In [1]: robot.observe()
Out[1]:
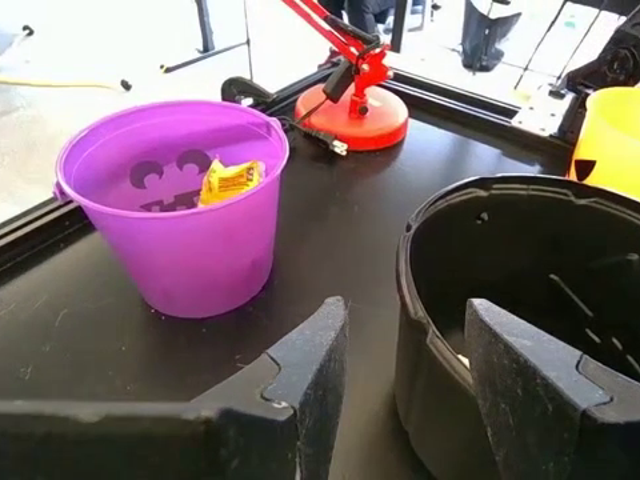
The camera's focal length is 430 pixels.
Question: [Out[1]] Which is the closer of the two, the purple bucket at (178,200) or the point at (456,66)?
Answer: The purple bucket at (178,200).

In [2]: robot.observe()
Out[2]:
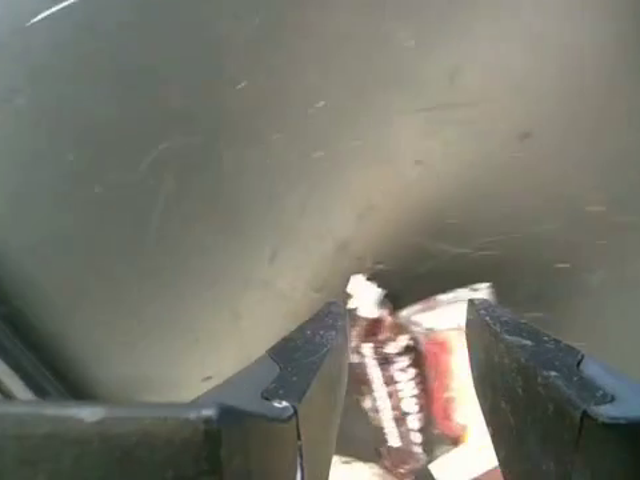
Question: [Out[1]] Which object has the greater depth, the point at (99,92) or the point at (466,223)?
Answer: The point at (99,92).

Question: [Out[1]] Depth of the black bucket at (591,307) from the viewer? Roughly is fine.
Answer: 271 mm.

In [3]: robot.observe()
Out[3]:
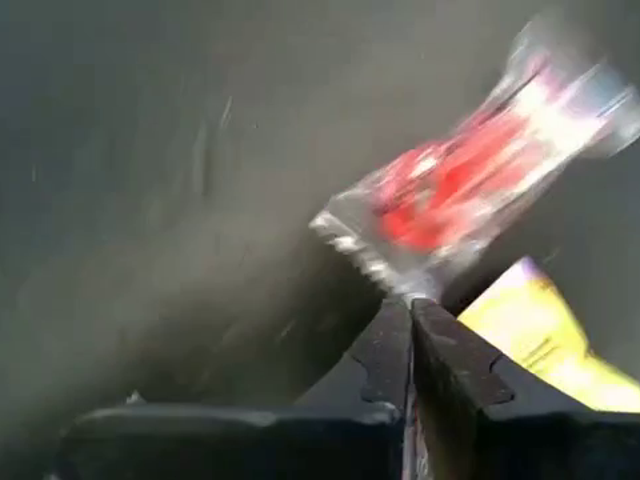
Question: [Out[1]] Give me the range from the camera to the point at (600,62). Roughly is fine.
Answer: 471 mm.

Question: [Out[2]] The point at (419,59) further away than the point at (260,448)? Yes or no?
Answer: Yes.

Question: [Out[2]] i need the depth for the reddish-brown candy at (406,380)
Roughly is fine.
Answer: 184 mm.

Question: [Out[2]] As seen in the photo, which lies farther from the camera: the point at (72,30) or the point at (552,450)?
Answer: The point at (72,30).

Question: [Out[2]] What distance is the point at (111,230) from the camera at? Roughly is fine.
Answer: 221 mm.

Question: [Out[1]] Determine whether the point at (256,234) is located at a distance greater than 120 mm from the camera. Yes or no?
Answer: Yes.

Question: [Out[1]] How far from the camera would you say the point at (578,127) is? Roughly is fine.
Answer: 520 mm.

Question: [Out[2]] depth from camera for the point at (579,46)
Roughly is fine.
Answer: 170 mm.

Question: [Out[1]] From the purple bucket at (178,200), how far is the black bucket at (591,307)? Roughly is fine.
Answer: 336 mm.

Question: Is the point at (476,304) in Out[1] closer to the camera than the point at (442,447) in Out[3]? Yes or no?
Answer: No.

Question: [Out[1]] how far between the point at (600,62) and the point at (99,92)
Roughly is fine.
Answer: 2561 mm.

